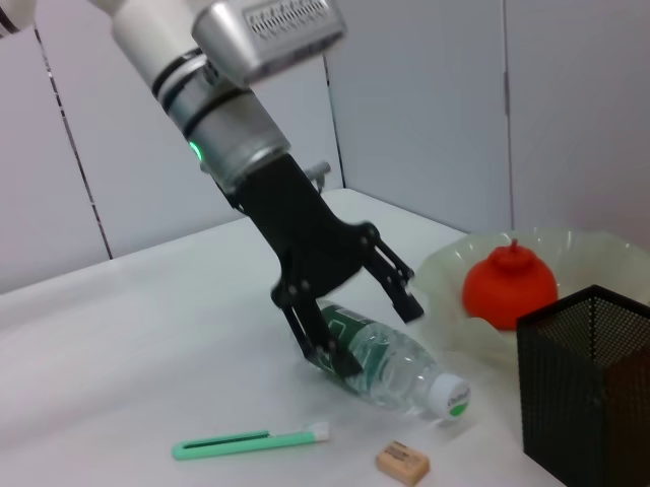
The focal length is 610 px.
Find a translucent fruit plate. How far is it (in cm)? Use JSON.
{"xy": [600, 260], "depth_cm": 60.5}
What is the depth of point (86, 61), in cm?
83.0
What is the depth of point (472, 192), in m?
0.777
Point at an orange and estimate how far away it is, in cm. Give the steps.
Location: (506, 288)
Edge pixels: (469, 315), (543, 261)
Size in the image = sqrt((543 - 469)^2 + (315 - 261)^2) = 92 px
Physical size: about 8.5 cm
Distance from the camera = focal length * physical size / size in the image = 610 * 8.5 / 92 = 56.4 cm
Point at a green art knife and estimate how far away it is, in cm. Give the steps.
Location: (248, 443)
Edge pixels: (171, 453), (328, 431)
Size in the image = sqrt((328 - 171)^2 + (453 - 431)^2) = 159 px
Physical size: about 12.6 cm
Distance from the camera = focal length * physical size / size in the image = 610 * 12.6 / 159 = 48.3 cm
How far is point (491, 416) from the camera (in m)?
0.481
